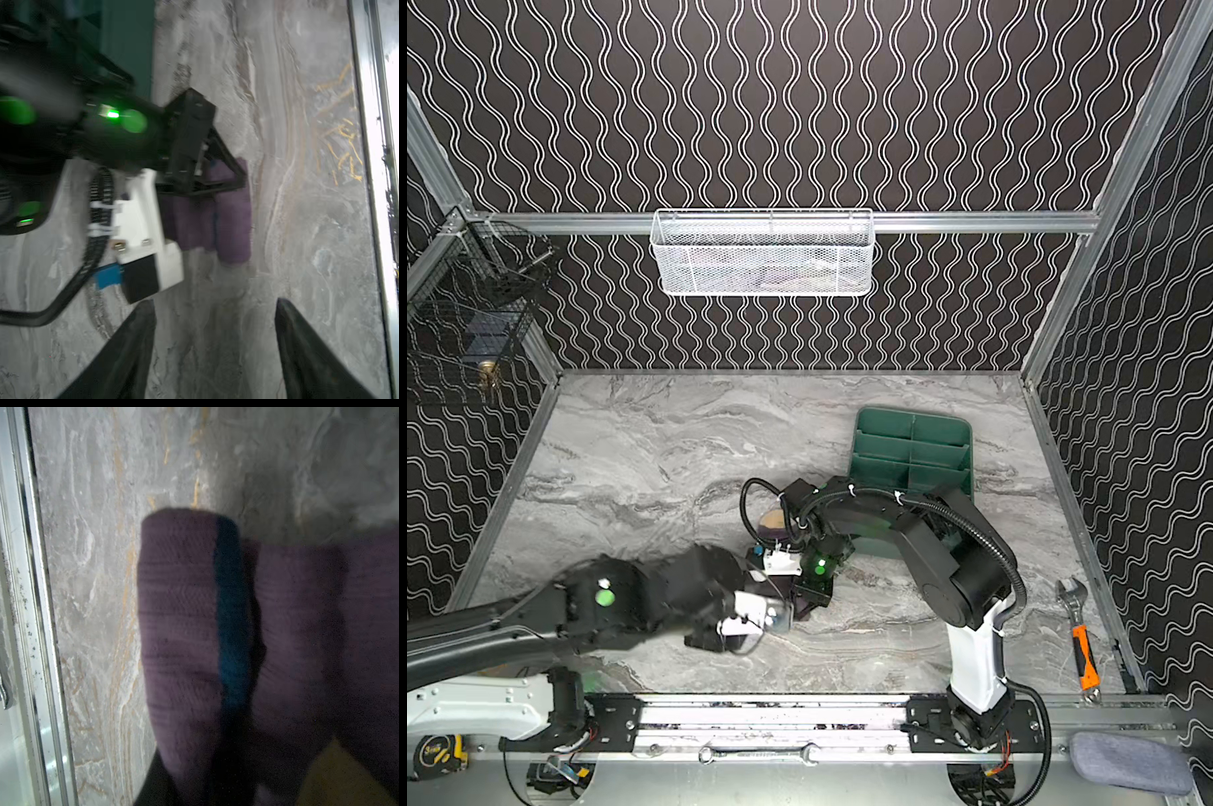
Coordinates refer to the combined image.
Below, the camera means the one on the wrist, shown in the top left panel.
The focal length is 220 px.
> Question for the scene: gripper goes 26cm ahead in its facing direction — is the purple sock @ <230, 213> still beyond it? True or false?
false
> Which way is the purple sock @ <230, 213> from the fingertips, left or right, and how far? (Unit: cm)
1.9cm to the right
